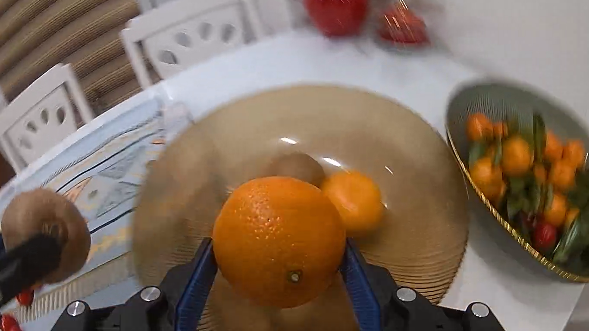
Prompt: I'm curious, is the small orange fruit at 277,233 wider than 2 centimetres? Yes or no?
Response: Yes

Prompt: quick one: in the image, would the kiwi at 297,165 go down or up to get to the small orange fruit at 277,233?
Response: Down

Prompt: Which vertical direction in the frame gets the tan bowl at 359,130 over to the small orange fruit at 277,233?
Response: Down

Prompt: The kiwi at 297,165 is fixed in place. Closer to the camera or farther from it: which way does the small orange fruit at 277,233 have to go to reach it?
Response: Farther

